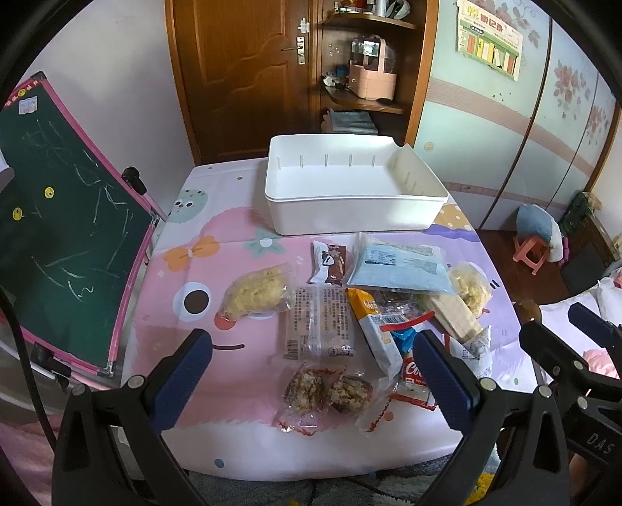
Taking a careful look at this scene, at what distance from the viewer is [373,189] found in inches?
19.50

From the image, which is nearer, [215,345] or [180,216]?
[215,345]

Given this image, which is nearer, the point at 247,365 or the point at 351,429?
the point at 351,429

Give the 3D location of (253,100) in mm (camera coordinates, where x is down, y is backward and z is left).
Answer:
(-1026, -1223, 350)

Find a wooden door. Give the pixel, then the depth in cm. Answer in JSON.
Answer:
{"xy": [241, 74], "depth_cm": 106.9}

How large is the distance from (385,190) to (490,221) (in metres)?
1.36

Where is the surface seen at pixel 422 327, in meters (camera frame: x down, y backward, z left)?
(0.091, -0.302, -0.160)

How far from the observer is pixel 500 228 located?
1.36 meters

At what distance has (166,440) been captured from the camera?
0.20 metres

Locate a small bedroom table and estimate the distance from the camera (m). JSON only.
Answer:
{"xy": [218, 448], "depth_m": 0.206}

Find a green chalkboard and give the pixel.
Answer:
(66, 241)

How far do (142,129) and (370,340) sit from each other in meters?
1.31

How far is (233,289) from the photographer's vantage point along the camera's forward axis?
1.025ft

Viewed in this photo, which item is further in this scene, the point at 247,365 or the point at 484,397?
the point at 247,365

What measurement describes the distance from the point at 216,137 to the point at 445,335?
5.594 ft

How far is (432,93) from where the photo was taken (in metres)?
0.69

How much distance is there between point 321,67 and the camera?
41.83 inches

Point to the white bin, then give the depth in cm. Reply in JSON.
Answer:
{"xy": [350, 218], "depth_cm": 37.7}

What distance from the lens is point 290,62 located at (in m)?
1.04

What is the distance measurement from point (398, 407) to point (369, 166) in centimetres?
51.9

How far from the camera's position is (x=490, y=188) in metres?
1.08
